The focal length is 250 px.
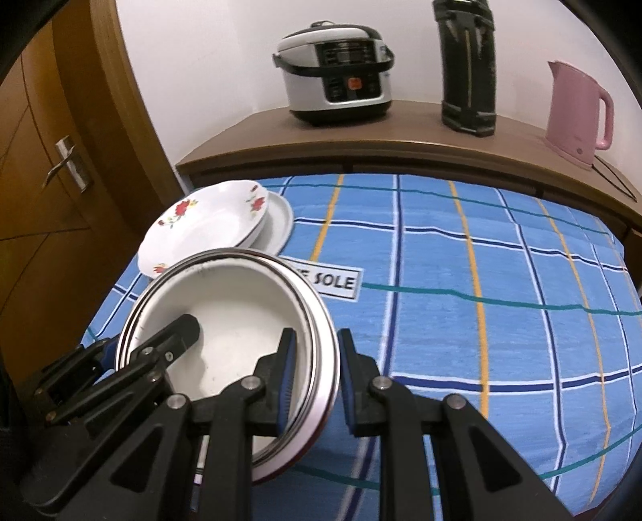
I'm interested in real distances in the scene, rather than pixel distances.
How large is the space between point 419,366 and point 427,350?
15 mm

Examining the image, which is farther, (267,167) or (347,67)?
(267,167)

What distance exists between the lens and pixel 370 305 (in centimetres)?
19.8

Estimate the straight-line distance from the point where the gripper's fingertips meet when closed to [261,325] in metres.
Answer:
0.033

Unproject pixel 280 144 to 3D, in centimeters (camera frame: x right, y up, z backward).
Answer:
(-5.5, 21.6, -36.7)

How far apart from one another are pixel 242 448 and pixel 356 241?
0.221 m

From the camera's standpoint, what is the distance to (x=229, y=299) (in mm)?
141

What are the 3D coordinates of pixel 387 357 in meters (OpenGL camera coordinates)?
(0.054, -0.060, -0.167)

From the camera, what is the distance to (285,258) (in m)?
0.244

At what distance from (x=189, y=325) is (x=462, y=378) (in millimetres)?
187

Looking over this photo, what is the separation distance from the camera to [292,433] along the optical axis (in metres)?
0.074

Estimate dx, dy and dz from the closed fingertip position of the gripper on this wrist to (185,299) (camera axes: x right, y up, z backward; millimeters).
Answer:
(-78, 21, -6)

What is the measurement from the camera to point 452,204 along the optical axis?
10.28 inches

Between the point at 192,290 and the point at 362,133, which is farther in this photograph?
the point at 362,133

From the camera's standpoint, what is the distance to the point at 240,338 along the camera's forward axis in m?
0.142

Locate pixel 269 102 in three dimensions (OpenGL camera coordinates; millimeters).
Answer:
(-140, 551, -641)

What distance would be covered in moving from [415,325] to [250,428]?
0.152m

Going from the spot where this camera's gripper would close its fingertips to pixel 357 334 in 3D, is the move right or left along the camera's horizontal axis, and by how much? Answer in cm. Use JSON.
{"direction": "right", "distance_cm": 3.3}

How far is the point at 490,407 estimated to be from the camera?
12.1 cm

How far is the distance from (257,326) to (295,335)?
0.128 ft

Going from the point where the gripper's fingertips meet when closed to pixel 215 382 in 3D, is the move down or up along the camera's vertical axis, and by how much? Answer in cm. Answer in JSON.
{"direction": "down", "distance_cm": 3.0}

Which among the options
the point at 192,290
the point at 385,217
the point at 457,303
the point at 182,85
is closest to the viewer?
the point at 192,290

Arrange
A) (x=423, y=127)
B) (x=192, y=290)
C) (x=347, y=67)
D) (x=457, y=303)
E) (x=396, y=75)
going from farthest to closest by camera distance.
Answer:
(x=396, y=75)
(x=423, y=127)
(x=347, y=67)
(x=457, y=303)
(x=192, y=290)

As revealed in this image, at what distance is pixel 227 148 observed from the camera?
41.9 cm

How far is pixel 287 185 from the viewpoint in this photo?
0.345m

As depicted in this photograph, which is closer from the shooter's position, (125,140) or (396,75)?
(125,140)

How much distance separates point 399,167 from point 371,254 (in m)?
0.197
